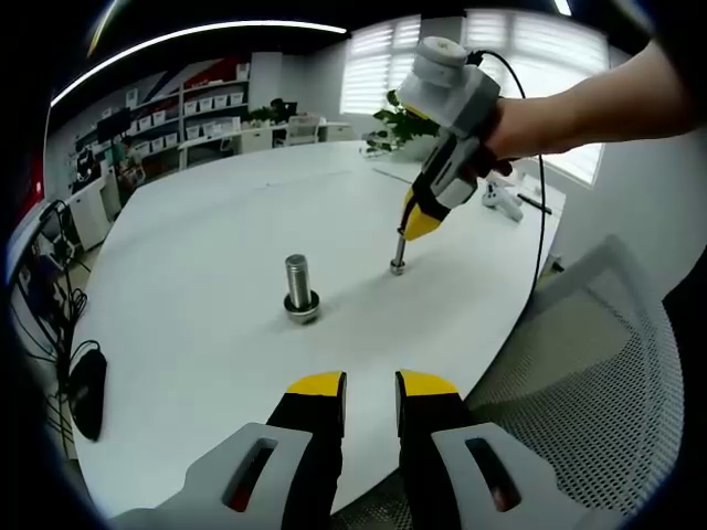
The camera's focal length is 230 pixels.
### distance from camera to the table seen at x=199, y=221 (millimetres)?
370 millimetres.

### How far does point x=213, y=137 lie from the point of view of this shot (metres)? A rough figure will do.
2.05 metres.

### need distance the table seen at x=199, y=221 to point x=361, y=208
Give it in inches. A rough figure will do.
13 inches.

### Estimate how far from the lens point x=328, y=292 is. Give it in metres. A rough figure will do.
0.26 metres.

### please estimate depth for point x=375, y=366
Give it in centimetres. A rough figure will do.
19 centimetres.

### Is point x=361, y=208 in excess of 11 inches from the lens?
Yes.

